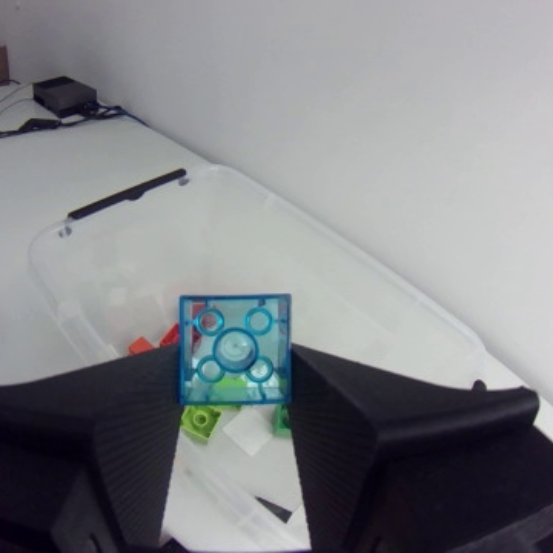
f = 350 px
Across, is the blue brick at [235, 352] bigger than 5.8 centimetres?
no
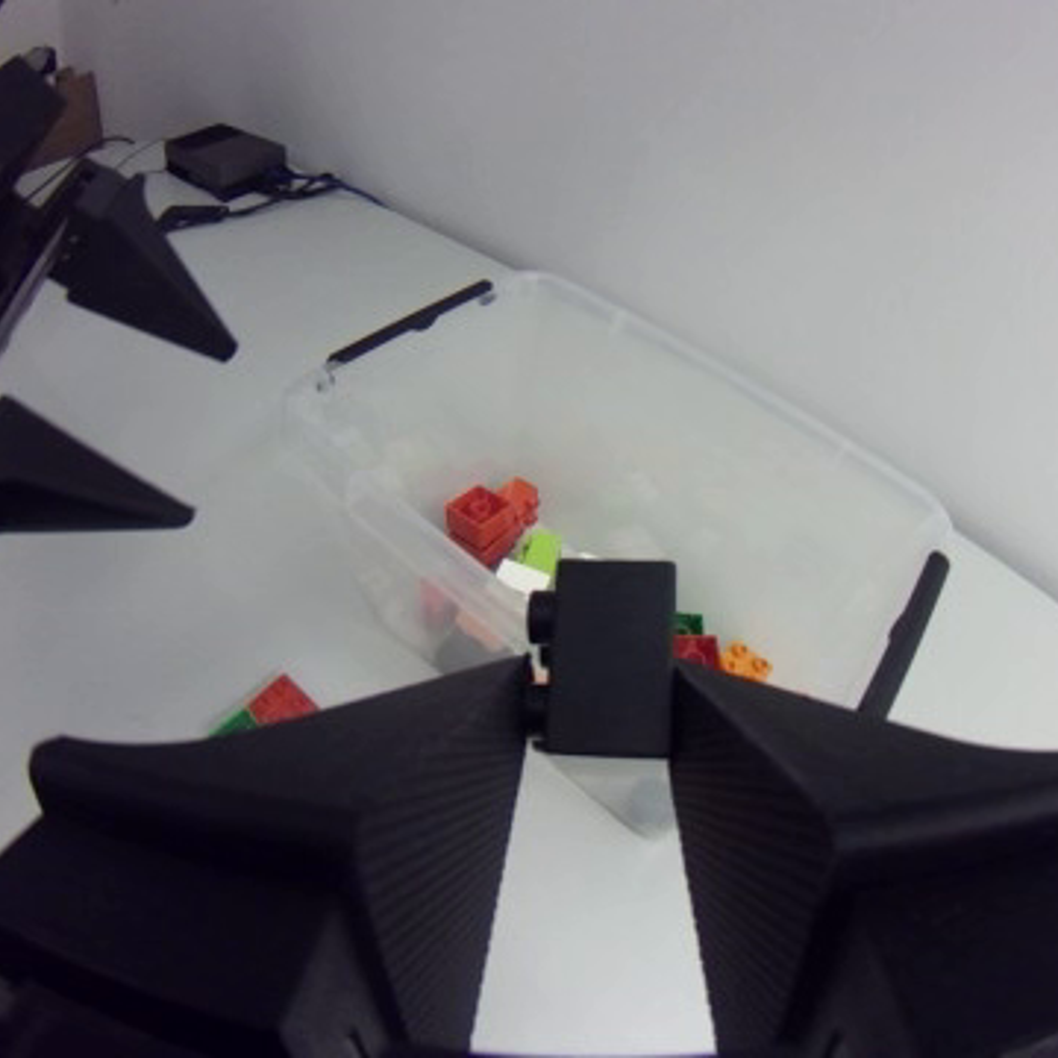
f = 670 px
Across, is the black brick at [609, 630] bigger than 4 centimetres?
no
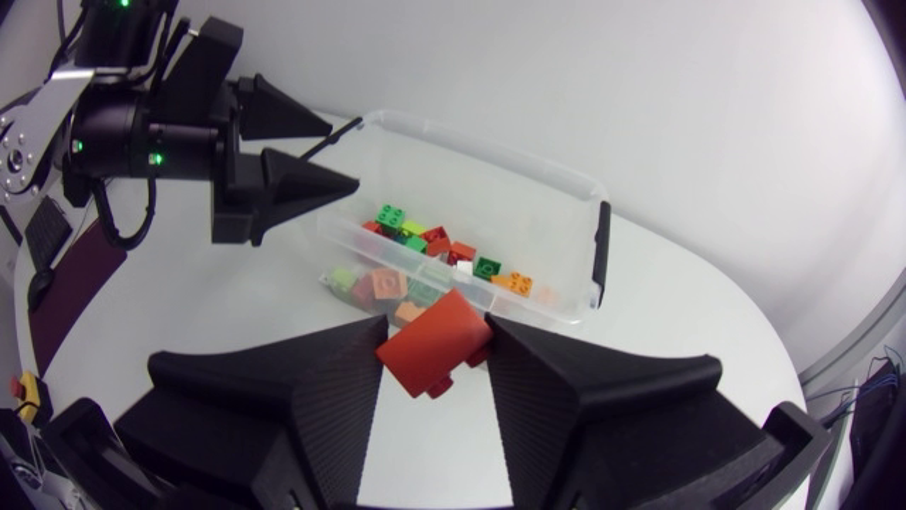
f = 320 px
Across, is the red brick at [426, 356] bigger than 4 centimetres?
no
